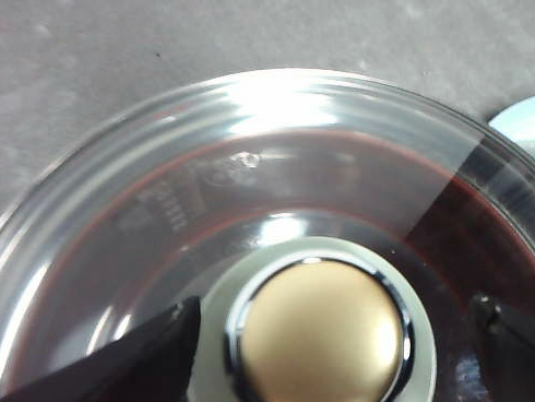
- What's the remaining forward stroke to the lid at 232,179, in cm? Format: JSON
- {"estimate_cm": 9.7}
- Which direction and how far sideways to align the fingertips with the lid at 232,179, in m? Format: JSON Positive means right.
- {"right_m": -0.046}
